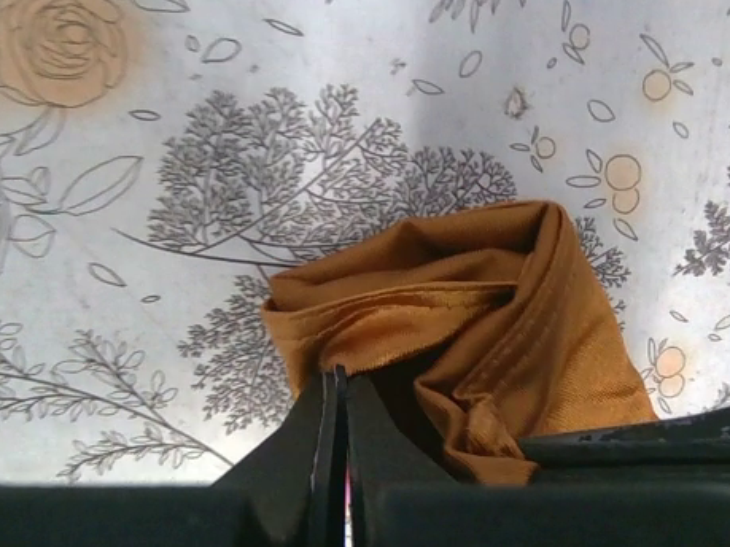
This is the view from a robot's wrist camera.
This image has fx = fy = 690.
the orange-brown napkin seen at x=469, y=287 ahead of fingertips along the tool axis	0.013 m.
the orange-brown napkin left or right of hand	Right.
